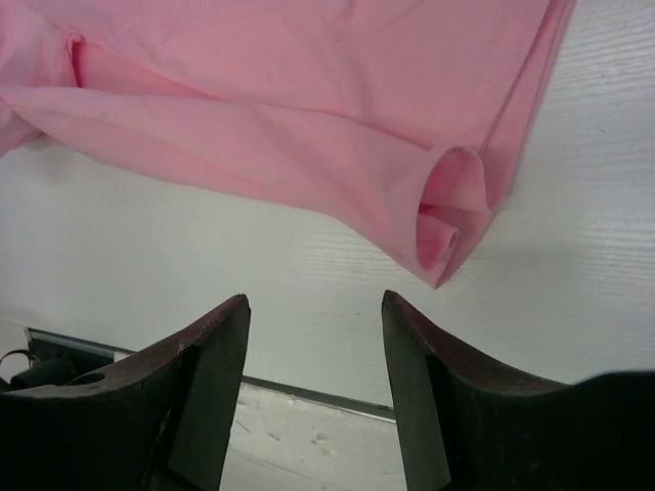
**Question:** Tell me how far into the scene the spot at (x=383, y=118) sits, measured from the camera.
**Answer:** 25.8 cm

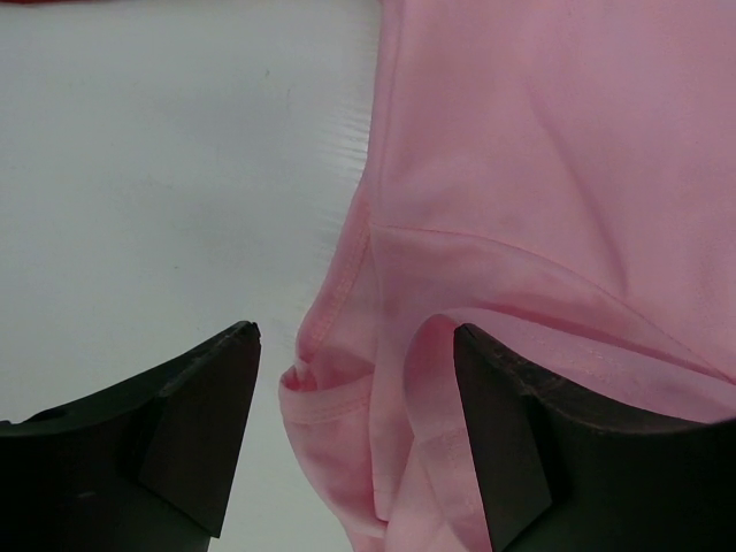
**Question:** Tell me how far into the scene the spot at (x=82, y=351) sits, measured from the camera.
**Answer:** 24.8 cm

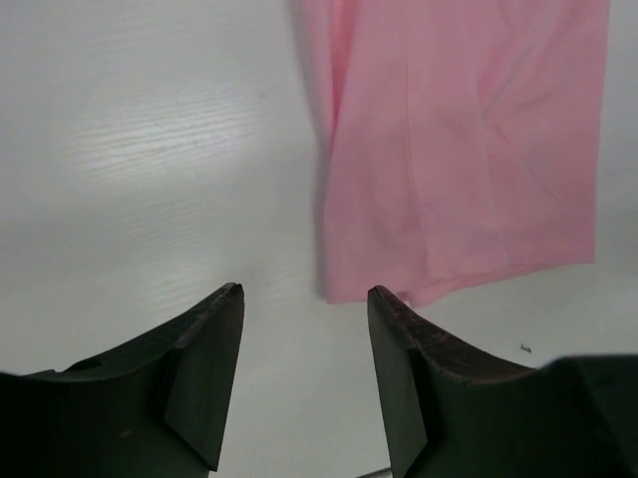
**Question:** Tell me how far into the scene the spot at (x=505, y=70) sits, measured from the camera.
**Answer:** 25.6 cm

